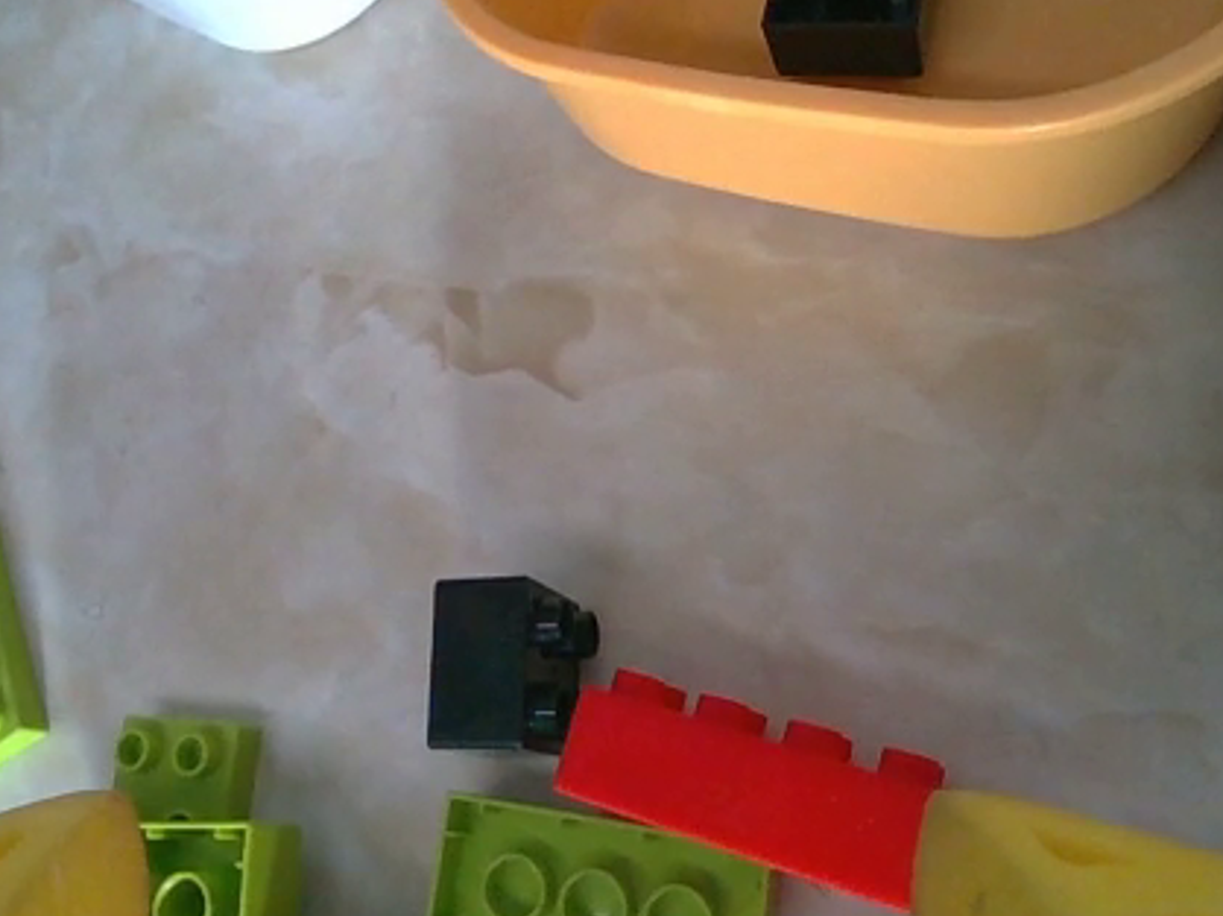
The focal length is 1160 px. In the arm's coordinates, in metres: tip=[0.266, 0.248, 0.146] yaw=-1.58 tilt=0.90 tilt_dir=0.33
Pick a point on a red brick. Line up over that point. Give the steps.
Red brick: at (744, 788)
Spot straight below the gripper: (777, 864)
Offset right in the picture ≈ -0.004 m
Offset up in the picture ≈ 0.012 m
Picture right, in the arm's axes = (cos(yaw), sin(yaw)) = (cos(-1.58), sin(-1.58)) = (-0.009, -1.000)
Picture up, in the arm's axes = (-sin(yaw), cos(yaw)) = (1.000, -0.009)
Move = offset right * picture right + offset up * picture up = -0.004 * (-0.009, -1.000) + 0.012 * (1.000, -0.009) = (0.012, 0.004) m
Target = tip + move = (0.266, 0.248) + (0.012, 0.004) = (0.278, 0.252) m
Length of the move = sqrt(0.012^2 + 0.004^2) = 0.013 m
Lined up before the move (within 0.02 m)? 0.013 < 0.02, so yes
